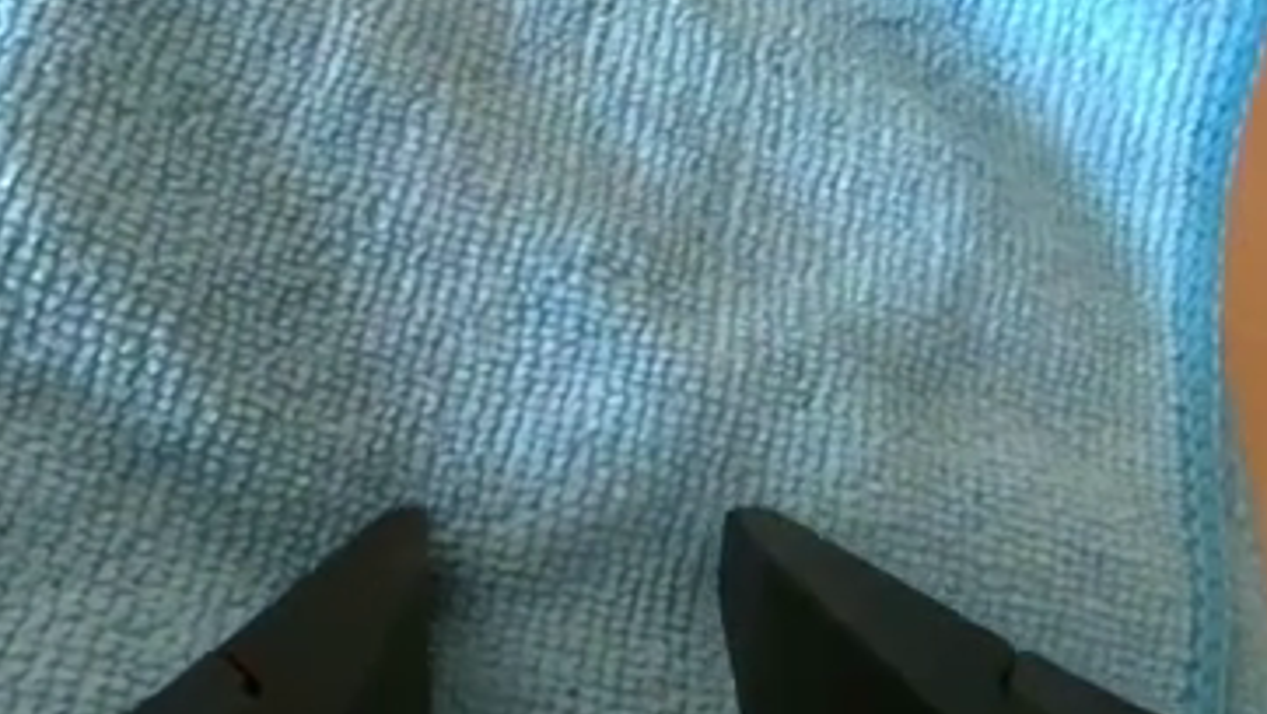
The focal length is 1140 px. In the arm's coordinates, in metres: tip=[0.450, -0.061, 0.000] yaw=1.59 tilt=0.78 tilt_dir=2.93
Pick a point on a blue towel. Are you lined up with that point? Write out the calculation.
Blue towel: at (568, 484)
Spot straight below the gripper: (579, 578)
Offset right in the picture ≈ -0.001 m
Offset up in the picture ≈ 0.009 m
Picture right, in the arm's axes = (cos(yaw), sin(yaw)) = (cos(1.59), sin(1.59)) = (-0.019, 1.000)
Picture up, in the arm's axes = (-sin(yaw), cos(yaw)) = (-1.000, -0.019)
Move = offset right × picture right + offset up × picture up = -0.001 × (-0.019, 1.000) + 0.009 × (-1.000, -0.019) = (-0.009, -0.001) m
Target = tip + move = (0.450, -0.061) + (-0.009, -0.001) = (0.441, -0.062) m
Length of the move = √((-0.009)² + (-0.001)²) = 0.009 m
Lined up (within 0.02 m)? 0.009 < 0.02, so yes
